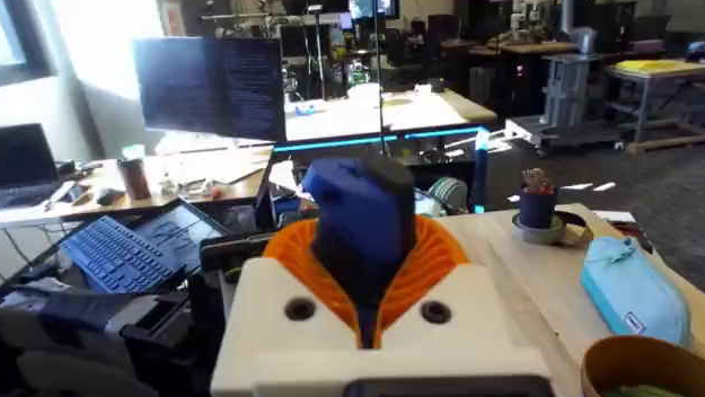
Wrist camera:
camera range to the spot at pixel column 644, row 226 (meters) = 2.81
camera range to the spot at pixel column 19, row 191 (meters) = 1.76
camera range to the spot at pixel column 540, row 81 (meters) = 5.43
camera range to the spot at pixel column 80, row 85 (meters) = 3.34
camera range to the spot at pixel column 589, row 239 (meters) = 0.85
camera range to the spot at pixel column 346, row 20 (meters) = 5.80
